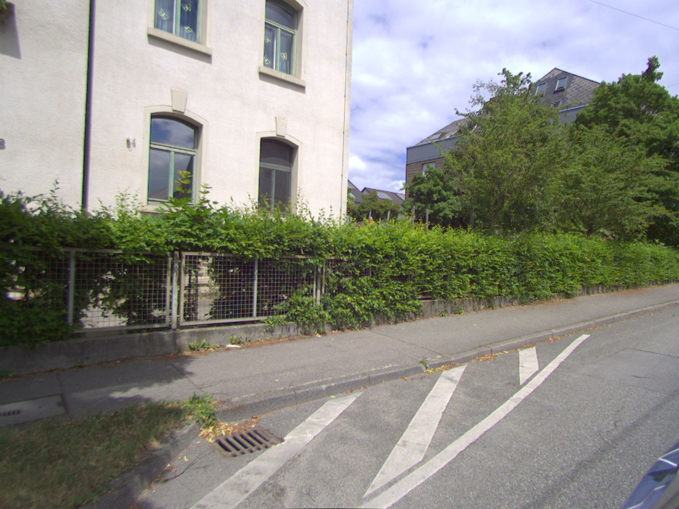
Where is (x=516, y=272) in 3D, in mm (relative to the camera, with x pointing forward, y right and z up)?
(10883, 4531, -435)

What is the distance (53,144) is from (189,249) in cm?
416

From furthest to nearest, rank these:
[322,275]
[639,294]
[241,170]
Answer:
[639,294]
[241,170]
[322,275]

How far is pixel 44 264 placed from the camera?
4.62m

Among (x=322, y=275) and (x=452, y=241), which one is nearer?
(x=322, y=275)

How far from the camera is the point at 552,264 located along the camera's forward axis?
12.0 metres

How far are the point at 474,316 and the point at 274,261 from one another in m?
4.34

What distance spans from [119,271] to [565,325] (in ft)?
24.8

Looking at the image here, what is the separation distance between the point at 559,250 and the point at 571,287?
4.97ft

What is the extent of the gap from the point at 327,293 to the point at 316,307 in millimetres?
1416

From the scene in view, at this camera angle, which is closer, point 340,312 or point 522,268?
point 340,312

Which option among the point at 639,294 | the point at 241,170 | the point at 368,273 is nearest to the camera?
the point at 368,273

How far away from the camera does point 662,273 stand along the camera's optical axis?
58.3 feet

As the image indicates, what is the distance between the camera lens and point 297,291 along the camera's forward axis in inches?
267

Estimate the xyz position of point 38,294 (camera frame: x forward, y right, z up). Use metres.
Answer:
(4.80, -3.46, -0.44)

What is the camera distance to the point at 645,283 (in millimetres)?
16745

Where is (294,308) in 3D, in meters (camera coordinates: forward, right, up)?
(6.56, -0.71, -0.81)

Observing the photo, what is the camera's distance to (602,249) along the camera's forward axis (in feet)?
46.0

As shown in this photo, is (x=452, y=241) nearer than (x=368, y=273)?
No

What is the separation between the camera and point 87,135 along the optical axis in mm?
8352

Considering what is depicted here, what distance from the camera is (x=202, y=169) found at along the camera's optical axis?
10.00 meters

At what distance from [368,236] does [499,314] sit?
137 inches

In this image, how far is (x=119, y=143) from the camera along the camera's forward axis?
29.0ft
